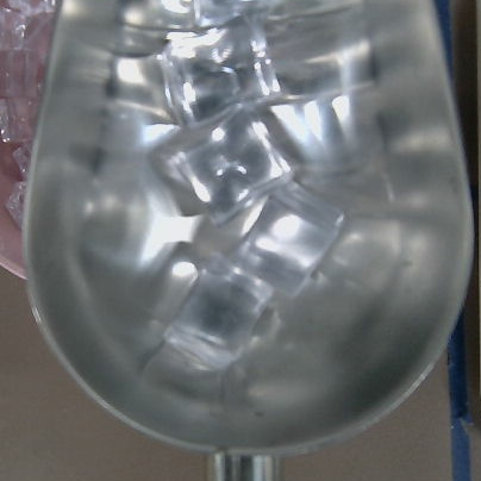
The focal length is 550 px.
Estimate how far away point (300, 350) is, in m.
0.14
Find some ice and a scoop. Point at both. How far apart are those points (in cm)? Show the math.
Ice: pixel (223, 306), depth ~ 14.8 cm
Scoop: pixel (247, 227), depth ~ 15.6 cm
Offset in the image plane ~ 2.3 cm
Depth offset = 15.6 - 14.8 = 0.8 cm
Straight-line distance = sqrt(offset in the image plane**2 + depth offset**2) = sqrt(2.3**2 + 0.8**2) = 2.4 cm
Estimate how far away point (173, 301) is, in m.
0.15
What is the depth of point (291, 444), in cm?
12.2
